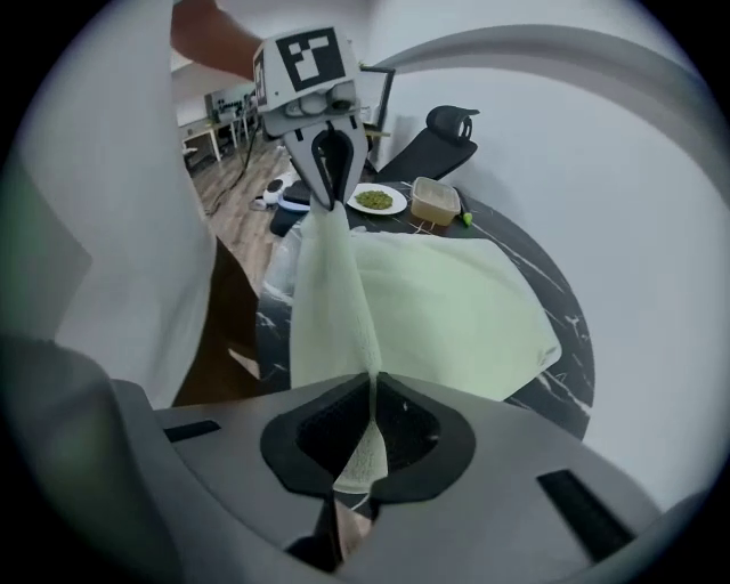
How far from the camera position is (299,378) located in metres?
0.16

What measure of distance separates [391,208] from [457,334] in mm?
303

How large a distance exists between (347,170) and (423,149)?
2.426ft

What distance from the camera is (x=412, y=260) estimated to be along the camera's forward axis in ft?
0.94

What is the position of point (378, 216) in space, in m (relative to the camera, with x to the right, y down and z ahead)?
(0.015, -0.162, 0.361)

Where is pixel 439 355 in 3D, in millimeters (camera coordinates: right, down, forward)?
(87, 84, 204)

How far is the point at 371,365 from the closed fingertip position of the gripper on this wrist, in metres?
0.01

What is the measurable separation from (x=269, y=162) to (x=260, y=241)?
6.490ft

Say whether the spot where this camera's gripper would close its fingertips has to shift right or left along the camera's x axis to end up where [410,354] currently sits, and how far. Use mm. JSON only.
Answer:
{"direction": "right", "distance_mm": 54}

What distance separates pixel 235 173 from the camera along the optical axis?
6.106 ft

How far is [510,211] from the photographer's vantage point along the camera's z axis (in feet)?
2.08

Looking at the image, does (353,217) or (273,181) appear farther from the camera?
(273,181)

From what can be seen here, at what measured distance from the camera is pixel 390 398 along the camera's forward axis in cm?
8.8

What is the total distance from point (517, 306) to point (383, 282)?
0.831 feet

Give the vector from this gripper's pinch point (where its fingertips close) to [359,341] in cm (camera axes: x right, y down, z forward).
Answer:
(-0.1, -1.4, 1.8)

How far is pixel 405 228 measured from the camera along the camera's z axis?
35.0cm

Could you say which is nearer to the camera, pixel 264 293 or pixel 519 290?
pixel 264 293

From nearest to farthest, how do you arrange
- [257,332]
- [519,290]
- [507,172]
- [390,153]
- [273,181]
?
1. [257,332]
2. [519,290]
3. [507,172]
4. [273,181]
5. [390,153]

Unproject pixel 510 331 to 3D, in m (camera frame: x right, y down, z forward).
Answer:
(0.224, 0.067, 0.229)

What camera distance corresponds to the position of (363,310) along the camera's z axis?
135 mm

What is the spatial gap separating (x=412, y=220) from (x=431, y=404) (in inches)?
14.73

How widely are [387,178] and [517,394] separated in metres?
0.94

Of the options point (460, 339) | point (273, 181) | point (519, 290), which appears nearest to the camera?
point (460, 339)

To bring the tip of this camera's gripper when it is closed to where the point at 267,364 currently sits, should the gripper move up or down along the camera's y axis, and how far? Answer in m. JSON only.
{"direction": "down", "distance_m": 0.033}

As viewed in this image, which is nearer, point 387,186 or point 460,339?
point 460,339

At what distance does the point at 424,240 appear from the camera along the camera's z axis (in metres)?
0.33

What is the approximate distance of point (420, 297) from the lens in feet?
0.82
